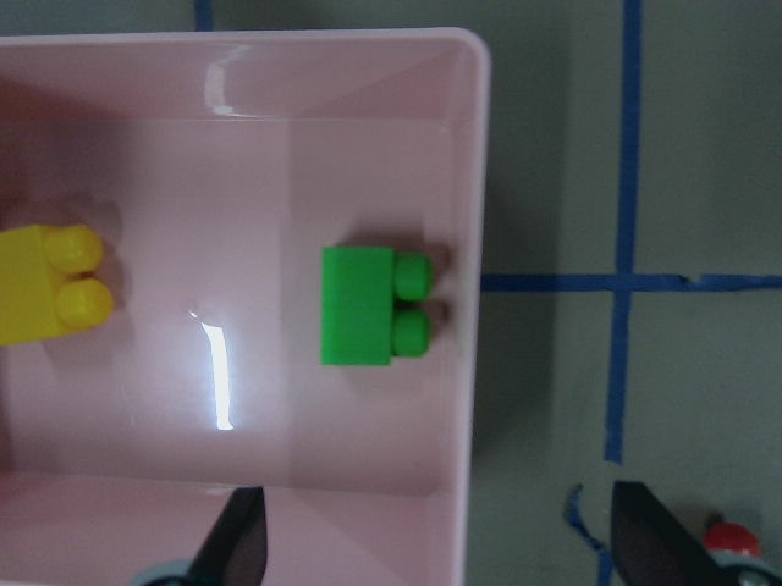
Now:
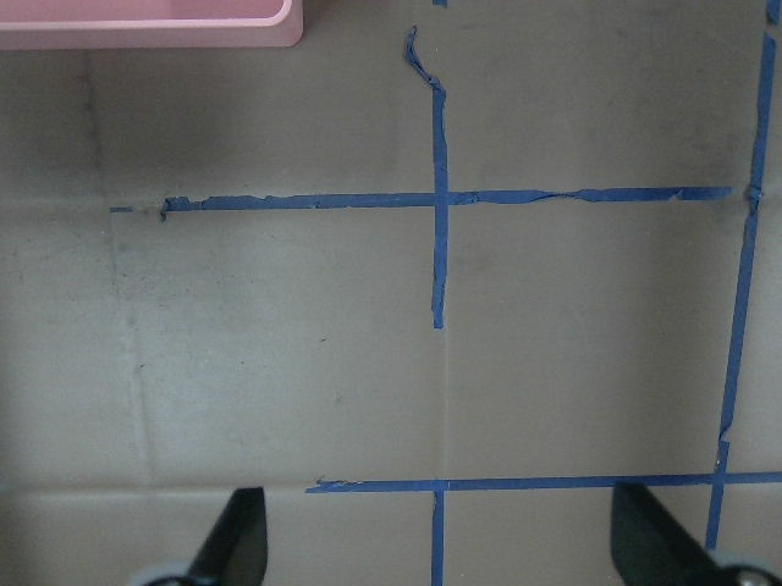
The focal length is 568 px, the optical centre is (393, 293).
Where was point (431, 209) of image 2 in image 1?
out of view
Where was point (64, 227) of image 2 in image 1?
out of view
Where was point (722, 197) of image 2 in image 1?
out of view
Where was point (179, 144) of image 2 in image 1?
out of view
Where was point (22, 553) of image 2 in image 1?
out of view
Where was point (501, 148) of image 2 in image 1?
out of view
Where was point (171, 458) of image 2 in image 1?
out of view
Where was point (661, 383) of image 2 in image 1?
out of view
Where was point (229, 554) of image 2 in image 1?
on the gripper
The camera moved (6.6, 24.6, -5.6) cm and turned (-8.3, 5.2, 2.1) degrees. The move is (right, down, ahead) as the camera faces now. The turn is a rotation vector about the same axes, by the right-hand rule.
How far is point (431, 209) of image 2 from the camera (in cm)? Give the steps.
Same point in image 1: out of view, so can't triangulate
Depth: about 43.2 cm
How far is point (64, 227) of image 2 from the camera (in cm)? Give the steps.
Same point in image 1: out of view, so can't triangulate
Depth: about 43.4 cm
